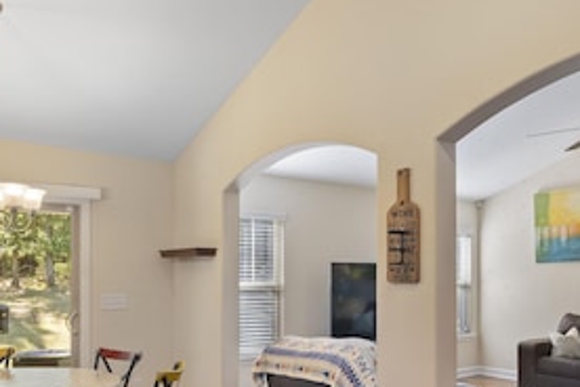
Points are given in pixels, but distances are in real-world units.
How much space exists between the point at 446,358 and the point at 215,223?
2.54 meters

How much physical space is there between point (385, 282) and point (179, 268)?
2.73 meters

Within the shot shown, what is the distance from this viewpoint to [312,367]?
3787mm

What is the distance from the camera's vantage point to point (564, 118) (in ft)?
20.8

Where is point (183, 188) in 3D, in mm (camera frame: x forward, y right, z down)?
(5409, -963, -7)

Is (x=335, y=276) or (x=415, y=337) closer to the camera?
(x=415, y=337)

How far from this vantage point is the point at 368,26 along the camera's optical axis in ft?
11.5

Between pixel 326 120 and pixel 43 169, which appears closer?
pixel 326 120

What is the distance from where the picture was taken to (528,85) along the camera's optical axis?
272 centimetres

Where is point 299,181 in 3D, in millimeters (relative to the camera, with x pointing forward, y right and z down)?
(6687, 125, -86)

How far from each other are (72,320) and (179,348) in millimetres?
976

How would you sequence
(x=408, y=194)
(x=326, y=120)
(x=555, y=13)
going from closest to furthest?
(x=555, y=13), (x=408, y=194), (x=326, y=120)

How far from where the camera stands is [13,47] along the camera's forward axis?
3.95 m

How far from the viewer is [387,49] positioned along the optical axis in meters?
3.36

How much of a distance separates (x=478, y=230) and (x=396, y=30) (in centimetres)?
581

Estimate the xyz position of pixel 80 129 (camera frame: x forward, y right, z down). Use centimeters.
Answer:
(487, -167, -47)

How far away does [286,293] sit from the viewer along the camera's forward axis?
633 cm

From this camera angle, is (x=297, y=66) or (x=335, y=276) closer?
(x=297, y=66)

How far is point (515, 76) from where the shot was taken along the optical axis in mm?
2699

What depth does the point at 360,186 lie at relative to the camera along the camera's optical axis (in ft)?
23.6

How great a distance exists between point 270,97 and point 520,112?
9.96 ft

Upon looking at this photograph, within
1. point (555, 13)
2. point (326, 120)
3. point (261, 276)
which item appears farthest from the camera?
point (261, 276)

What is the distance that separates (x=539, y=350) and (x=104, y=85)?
17.3 ft
